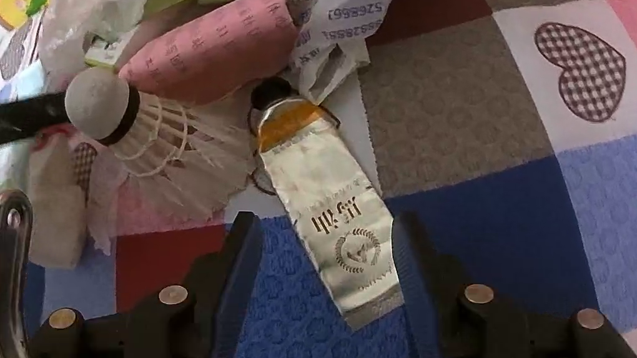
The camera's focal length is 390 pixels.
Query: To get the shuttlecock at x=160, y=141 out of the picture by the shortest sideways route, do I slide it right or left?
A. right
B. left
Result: B
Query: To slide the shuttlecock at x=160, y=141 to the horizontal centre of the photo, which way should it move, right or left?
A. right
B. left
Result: A
